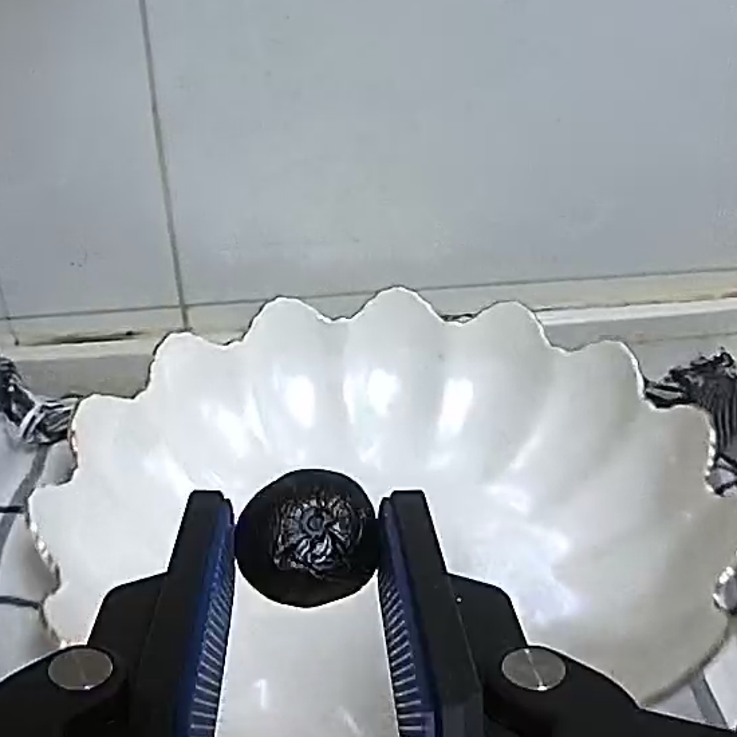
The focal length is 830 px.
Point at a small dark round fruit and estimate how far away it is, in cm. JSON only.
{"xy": [310, 539], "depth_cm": 12.0}
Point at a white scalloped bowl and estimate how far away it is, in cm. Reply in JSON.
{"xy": [570, 496], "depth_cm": 37.1}
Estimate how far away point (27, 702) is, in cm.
6.7
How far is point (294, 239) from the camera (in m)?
0.443
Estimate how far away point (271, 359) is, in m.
0.422
